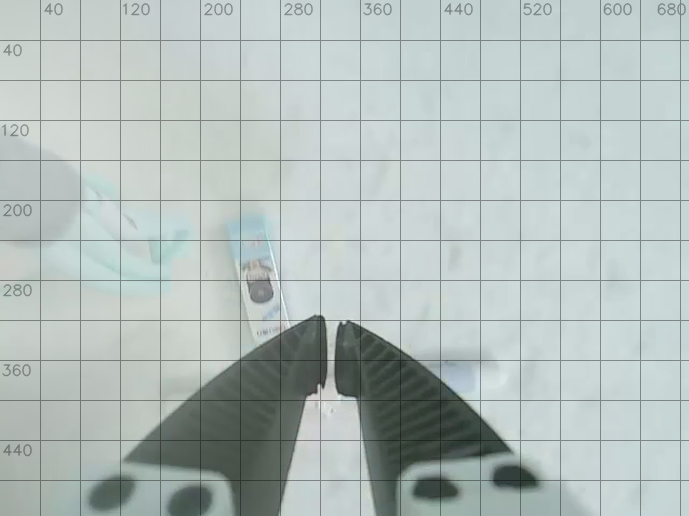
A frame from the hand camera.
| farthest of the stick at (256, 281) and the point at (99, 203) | The stick at (256, 281) |
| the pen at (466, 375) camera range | 214mm |
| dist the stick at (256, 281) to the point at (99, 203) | 71mm |
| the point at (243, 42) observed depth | 216mm |
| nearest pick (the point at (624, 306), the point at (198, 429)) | The point at (198, 429) |
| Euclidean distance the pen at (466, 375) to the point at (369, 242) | 73mm |
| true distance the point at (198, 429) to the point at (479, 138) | 178mm |
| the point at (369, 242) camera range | 214mm |
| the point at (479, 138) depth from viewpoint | 220mm |
